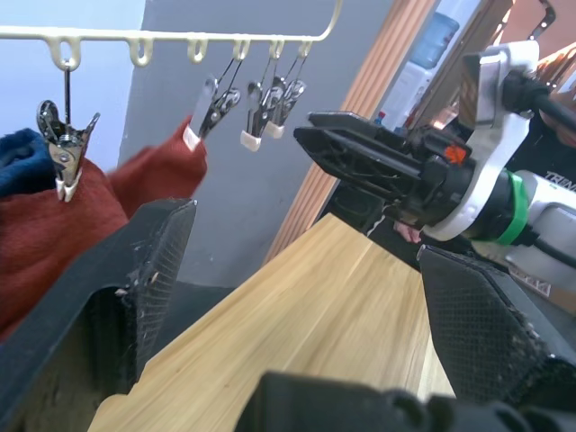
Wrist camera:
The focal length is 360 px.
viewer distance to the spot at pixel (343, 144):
18.3 cm
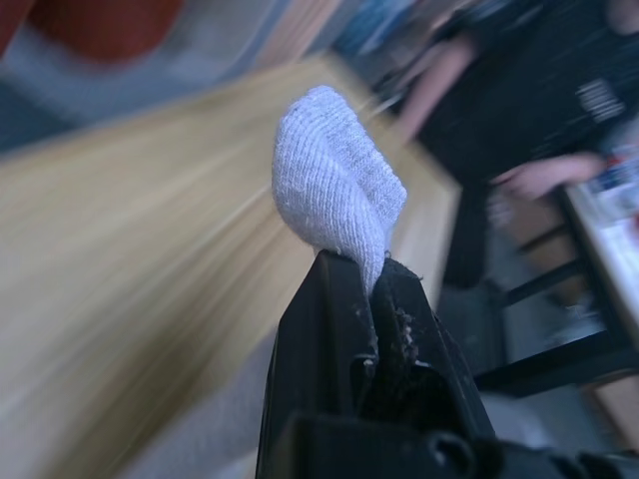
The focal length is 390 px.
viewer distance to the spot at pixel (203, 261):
29.3 cm
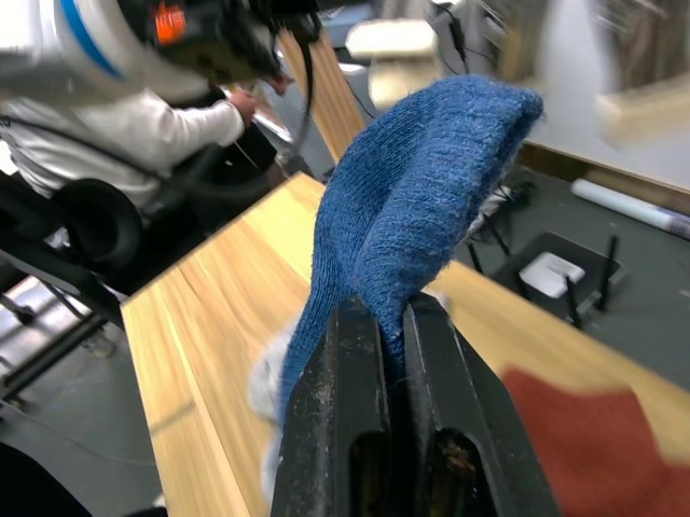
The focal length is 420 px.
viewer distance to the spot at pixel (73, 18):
15.5 cm
